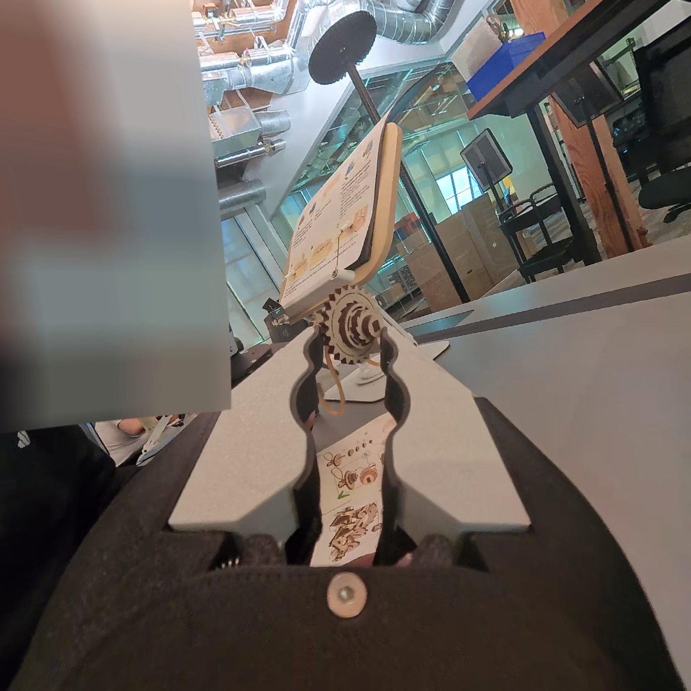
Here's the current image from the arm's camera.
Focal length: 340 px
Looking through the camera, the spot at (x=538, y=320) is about 0.418m away.
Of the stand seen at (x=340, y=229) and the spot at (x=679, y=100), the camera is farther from the spot at (x=679, y=100).
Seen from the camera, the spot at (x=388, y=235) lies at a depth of 0.411m.
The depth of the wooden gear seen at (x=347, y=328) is 0.140m.
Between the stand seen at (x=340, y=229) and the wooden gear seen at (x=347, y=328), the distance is 0.412m.
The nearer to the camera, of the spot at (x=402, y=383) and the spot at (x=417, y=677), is the spot at (x=417, y=677).
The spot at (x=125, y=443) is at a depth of 1.975m.
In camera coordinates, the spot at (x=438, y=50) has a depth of 3.688m.
